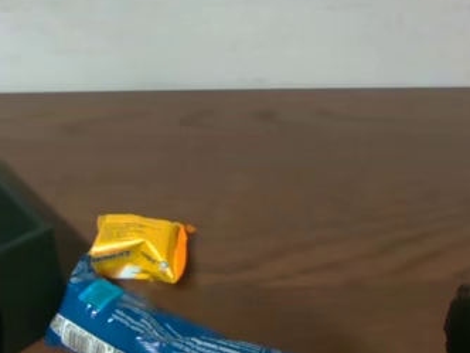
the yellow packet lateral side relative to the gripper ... Left
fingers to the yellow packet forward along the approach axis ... 7 in
